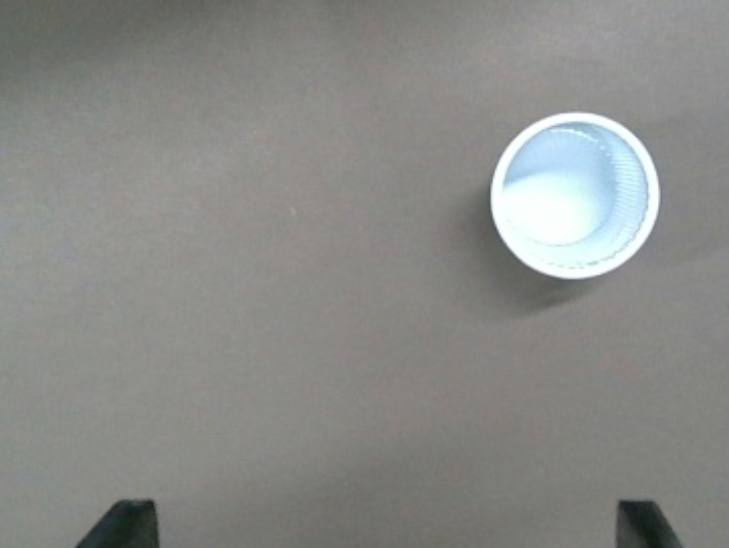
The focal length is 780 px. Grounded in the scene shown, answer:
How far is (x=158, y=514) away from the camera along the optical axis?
0.588 metres

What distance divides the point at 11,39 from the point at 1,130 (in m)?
0.064

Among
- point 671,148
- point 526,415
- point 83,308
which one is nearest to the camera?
point 671,148

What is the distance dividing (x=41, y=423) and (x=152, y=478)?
0.301 ft

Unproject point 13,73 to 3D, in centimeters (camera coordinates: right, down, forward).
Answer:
(-24.6, -14.1, 56.3)

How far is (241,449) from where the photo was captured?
22.49 inches

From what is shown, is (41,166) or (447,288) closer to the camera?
(447,288)

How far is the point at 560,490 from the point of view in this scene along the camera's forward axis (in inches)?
21.19

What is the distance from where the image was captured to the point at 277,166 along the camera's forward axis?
54.1 centimetres

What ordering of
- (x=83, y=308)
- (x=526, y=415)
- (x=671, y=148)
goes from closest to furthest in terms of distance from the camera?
(x=671, y=148) < (x=526, y=415) < (x=83, y=308)

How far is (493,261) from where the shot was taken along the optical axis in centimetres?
52.6

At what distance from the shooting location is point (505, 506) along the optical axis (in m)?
0.546

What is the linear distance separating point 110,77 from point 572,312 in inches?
14.06

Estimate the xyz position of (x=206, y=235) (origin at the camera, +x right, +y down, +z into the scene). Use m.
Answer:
(-0.109, -0.027, 0.555)

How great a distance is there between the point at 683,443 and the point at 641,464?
0.032 meters

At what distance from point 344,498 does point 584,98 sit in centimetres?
32.4

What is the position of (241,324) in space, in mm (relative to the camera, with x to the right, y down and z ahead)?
(-85, 35, 559)

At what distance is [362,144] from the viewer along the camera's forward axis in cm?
53.0

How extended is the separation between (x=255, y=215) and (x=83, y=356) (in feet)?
0.543

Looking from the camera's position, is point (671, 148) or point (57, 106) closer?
point (671, 148)

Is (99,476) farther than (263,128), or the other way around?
(99,476)

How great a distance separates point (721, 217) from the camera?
1.636ft

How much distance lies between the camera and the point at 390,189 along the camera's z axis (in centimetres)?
53.1
